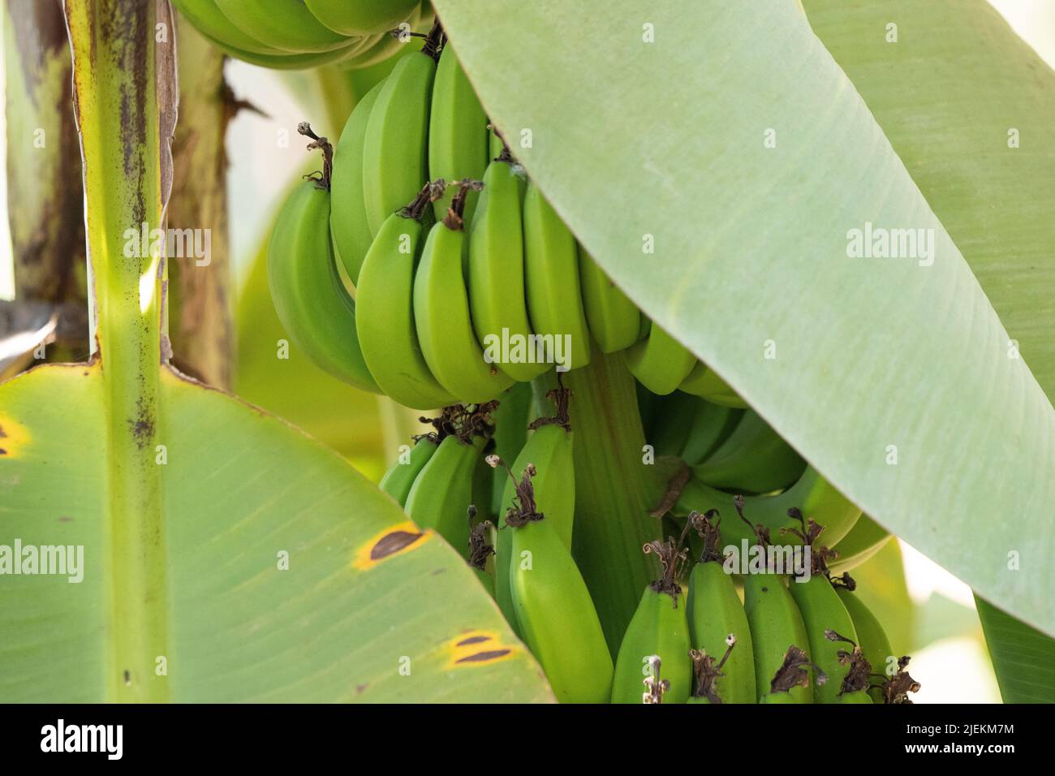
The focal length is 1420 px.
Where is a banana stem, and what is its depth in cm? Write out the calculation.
Location: (610, 491)
Edges: (595, 350), (616, 652)
Size in pixels = √((616 - 595)² + (652 - 350)²) = 303 px
Actual size ≈ 19.2 cm
Depth = focal length × actual size / size in pixels = 1420 × 19.2 / 303 = 90.0 cm
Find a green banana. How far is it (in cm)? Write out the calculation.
Location: (315, 280)
Edges: (298, 128), (333, 375)
Size in pixels = √((333 - 298)² + (375 - 128)²) = 249 px
Actual size ≈ 16.0 cm
Depth = focal length × actual size / size in pixels = 1420 × 16.0 / 249 = 91.2 cm
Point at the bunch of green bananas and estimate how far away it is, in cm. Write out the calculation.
Location: (516, 528)
Edges: (305, 127), (827, 702)
Size in pixels = √((827 - 305)² + (702 - 127)²) = 777 px
Actual size ≈ 46.6 cm
Depth = focal length × actual size / size in pixels = 1420 × 46.6 / 777 = 85.2 cm
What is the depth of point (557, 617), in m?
0.82
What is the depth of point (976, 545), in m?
0.61
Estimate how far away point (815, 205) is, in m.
0.62
